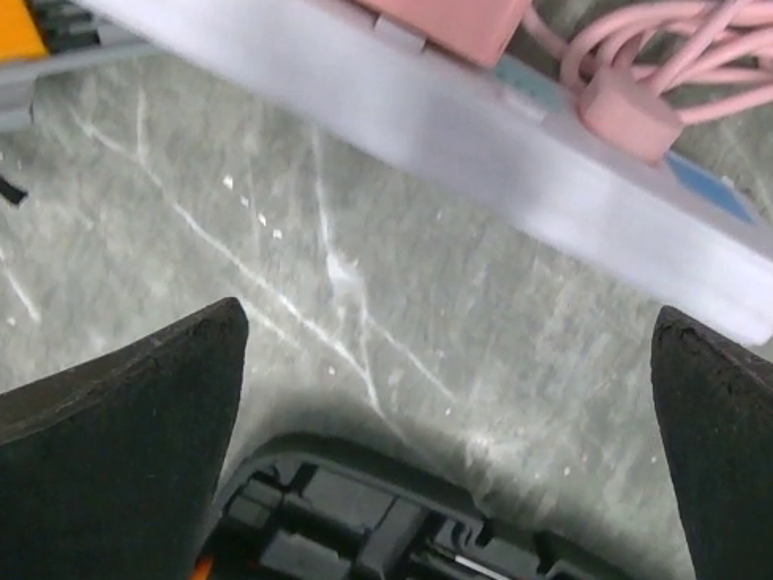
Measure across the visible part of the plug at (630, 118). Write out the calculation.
Real size ≈ 3.5 cm
Edge pixels: (588, 86), (669, 147)
Size in the image = √((669 − 588)² + (147 − 86)²) = 101 px
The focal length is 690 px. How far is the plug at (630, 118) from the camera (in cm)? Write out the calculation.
Distance from the camera = focal length × real size / size in the image = 690 × 3.5 / 101 = 23.9 cm
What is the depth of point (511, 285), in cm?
31.1
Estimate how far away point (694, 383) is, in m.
0.12
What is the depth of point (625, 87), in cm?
23.4
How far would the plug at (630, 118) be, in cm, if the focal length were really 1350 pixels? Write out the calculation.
Distance from the camera = focal length × real size / size in the image = 1350 × 3.5 / 101 = 46.8 cm
